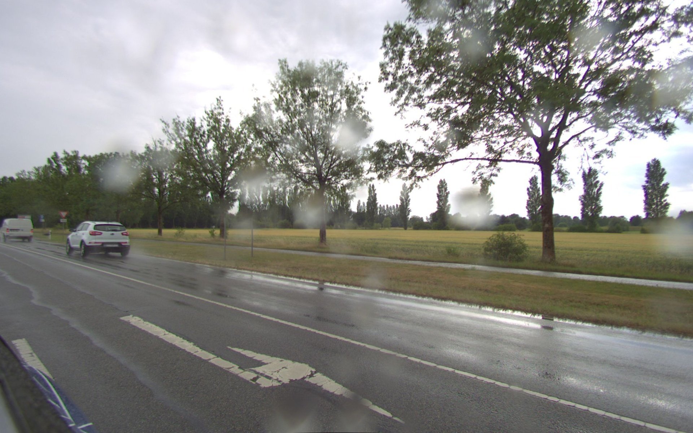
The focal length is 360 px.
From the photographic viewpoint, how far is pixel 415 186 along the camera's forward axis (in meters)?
19.3

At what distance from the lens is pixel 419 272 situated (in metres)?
12.1

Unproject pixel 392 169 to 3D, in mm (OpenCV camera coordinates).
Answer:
(2412, -2083, 16792)

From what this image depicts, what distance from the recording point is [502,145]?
1719cm

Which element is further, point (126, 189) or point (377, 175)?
point (126, 189)

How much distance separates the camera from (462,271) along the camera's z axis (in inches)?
475

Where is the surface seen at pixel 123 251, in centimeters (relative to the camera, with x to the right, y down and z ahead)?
(-941, 152, 1559)

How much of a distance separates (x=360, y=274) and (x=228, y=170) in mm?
23326

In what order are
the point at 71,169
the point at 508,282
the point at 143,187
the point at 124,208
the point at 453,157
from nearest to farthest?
the point at 508,282
the point at 453,157
the point at 143,187
the point at 124,208
the point at 71,169

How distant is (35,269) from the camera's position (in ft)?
38.6

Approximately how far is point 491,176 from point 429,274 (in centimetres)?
978

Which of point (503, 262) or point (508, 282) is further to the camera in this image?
point (503, 262)

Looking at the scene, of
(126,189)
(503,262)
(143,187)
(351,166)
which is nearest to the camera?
(503,262)

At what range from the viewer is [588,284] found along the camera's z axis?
9510 mm

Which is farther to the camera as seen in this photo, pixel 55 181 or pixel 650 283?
pixel 55 181

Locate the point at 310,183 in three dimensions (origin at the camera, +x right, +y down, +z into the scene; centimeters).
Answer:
(-194, -194, 2286)

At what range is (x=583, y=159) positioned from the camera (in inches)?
662

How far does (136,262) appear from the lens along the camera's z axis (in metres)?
15.0

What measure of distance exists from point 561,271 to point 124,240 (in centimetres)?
1778

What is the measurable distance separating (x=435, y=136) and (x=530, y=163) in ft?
13.8

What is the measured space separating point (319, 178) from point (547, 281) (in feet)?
51.6

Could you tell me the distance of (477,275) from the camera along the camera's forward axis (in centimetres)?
1117

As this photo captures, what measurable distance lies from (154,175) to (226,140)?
572 inches
